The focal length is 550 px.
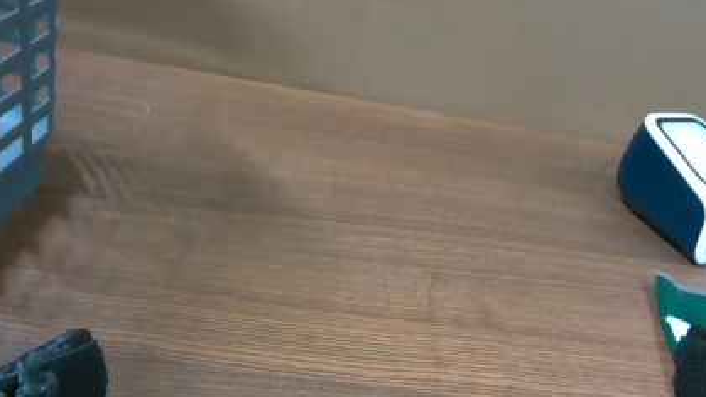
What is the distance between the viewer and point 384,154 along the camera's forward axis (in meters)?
0.520

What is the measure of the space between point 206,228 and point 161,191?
0.181 feet

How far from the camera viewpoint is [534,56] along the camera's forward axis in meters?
0.590

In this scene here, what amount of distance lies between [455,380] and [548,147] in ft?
1.180

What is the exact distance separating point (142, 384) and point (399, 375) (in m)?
0.133

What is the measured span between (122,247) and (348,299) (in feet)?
0.483

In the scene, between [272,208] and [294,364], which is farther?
[272,208]

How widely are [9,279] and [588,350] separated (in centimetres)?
34.9

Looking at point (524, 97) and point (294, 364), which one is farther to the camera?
point (524, 97)

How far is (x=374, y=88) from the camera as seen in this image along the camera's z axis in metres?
0.621

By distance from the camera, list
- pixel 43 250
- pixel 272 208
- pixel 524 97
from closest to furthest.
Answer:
1. pixel 43 250
2. pixel 272 208
3. pixel 524 97

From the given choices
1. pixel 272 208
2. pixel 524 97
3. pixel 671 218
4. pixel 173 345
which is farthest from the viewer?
pixel 524 97

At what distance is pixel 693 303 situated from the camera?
0.392 m

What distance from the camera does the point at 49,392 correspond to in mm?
82

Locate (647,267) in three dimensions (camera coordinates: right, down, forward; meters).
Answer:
(0.241, 0.057, 0.435)

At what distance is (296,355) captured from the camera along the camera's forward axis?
31.1 centimetres

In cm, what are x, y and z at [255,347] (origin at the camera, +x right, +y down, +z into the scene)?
(-5.3, 8.1, 31.1)

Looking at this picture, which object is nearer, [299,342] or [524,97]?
[299,342]

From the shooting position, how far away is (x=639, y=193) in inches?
19.31

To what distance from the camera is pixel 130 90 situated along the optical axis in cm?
54.2

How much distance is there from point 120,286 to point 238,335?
0.078 meters

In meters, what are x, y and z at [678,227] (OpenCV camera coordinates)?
(0.279, 0.025, 0.452)

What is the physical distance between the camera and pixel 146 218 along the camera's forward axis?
0.387 meters
